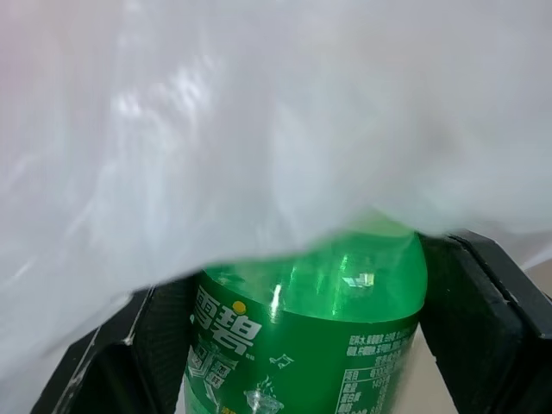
please estimate depth for the green bottle at pixel column 315, row 318
Round it. Answer: 0.07 m from the camera.
Report the point-to-point distance between the surface at column 377, row 373 and the green bottle at pixel column 315, row 318. Round it. Answer: Close to 0.02 m.
Say the depth of the surface at column 316, row 375. Round it. Answer: 0.07 m or so.
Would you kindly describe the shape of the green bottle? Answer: It is roughly cylindrical, with rounded shoulders near the top.
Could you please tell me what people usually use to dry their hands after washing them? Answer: A towel
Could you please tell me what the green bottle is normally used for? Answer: Holding a drink
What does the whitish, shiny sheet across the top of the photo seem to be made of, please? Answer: It seems to be made of thin, translucent plastic.
